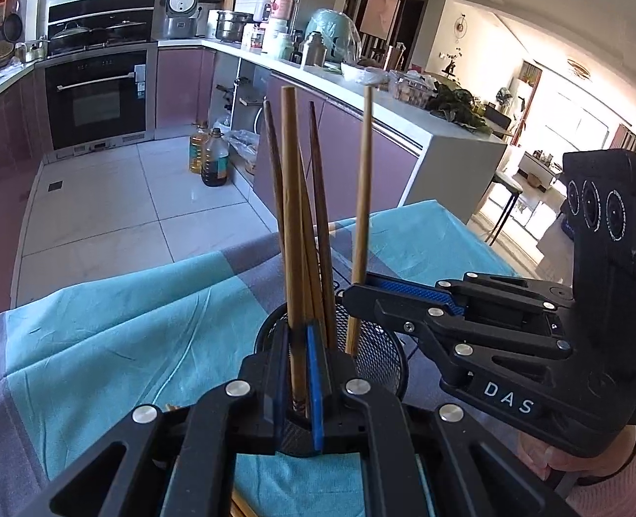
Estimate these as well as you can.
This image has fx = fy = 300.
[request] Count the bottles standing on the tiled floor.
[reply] There are two bottles standing on the floor.
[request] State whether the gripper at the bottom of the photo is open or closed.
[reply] The gripper at the bottom looks closed, or nearly so, around a chopstick.
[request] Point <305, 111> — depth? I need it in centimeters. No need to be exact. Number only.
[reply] 99
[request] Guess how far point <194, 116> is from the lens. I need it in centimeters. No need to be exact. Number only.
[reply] 200
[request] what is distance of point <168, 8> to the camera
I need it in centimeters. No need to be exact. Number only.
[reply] 146
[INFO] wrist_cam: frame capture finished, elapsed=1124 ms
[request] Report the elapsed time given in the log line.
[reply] 1124 ms
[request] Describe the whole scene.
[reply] Two black gripper devices reach toward wooden chopsticks in a black mesh holder on a table covered with a blue and grey cloth. Behind the table is a kitchen with purple cabinets, a built-in oven, a cluttered white counter and a pale tiled floor. A bright room with a dark stool is visible on the right.
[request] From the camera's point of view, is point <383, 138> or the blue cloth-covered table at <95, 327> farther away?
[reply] point <383, 138>
